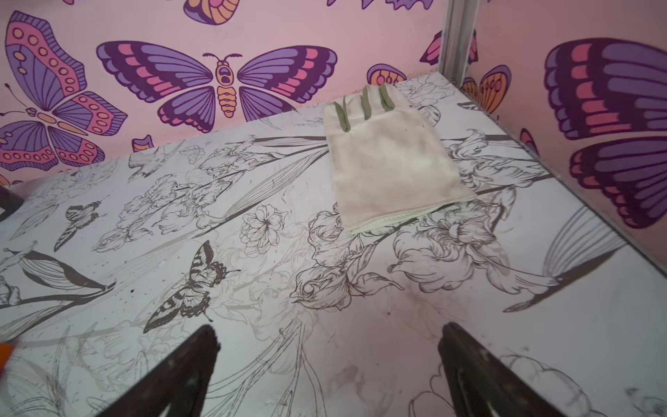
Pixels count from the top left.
The spot at (x=558, y=321) lies at roughly 15.5cm from the camera.
Ranking the spot at (x=157, y=39) and the pale glove located at (x=391, y=165) by depth, the farther comes out as the spot at (x=157, y=39).
Of the spot at (x=554, y=333) and the spot at (x=221, y=207), the more remote from the camera is the spot at (x=221, y=207).
The spot at (x=340, y=357) is at a depth of 16.7cm.
Depth comparison of the spot at (x=317, y=300) and the spot at (x=309, y=167): the farther is the spot at (x=309, y=167).
The pale glove located at (x=391, y=165) and the spot at (x=340, y=357) are 18.8cm apart.
Straight-line distance, the spot at (x=309, y=167) to the spot at (x=317, y=300): 16.8cm.
